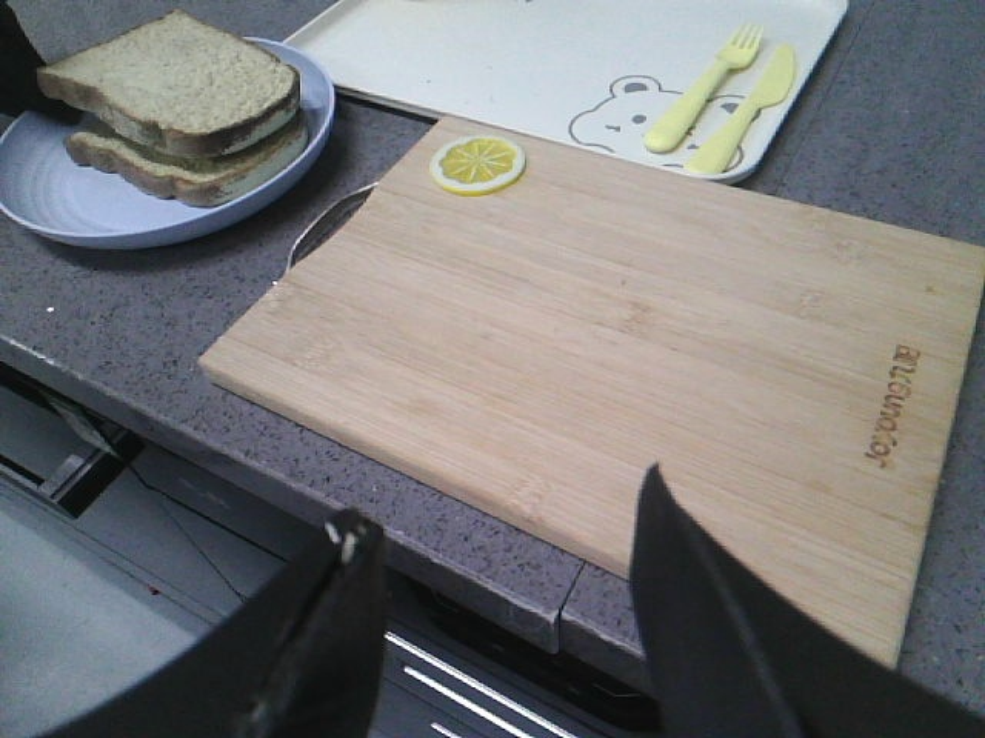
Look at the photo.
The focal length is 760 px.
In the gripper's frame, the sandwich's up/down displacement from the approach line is five centimetres up.
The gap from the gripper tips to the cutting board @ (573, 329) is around twenty-seven centimetres.
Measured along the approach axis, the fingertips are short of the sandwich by thirty-nine centimetres.
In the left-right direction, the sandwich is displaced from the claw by nineteen centimetres to the left.
